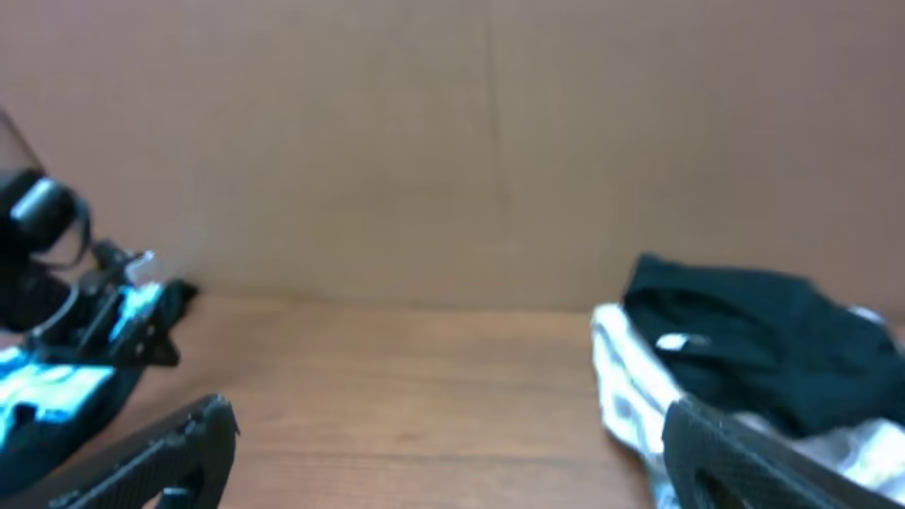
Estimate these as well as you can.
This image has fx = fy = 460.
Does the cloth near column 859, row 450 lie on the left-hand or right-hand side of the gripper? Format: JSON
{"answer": "right"}

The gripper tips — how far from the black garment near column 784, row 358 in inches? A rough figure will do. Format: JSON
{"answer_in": 15}

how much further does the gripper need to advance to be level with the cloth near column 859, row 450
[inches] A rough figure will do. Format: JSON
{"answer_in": 7}

